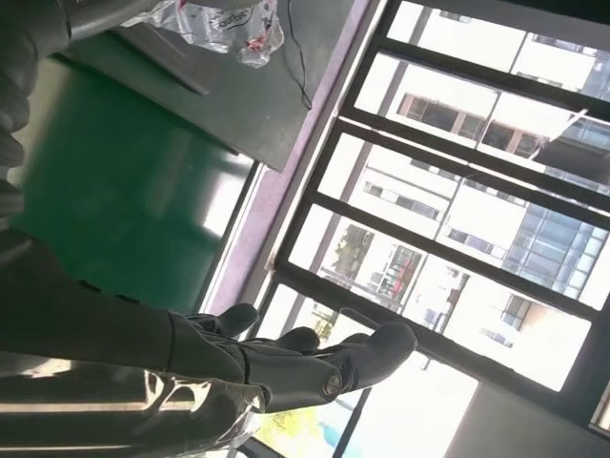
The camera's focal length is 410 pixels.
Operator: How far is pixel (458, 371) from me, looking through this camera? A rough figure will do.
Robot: 2.2 m
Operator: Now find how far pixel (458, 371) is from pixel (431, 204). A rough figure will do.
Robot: 0.9 m
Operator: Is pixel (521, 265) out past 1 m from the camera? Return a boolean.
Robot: true
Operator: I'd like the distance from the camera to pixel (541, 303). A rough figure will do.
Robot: 2.1 m
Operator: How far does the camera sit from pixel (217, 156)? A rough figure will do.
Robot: 0.6 m
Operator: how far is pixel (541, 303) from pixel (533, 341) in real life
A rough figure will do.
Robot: 0.2 m
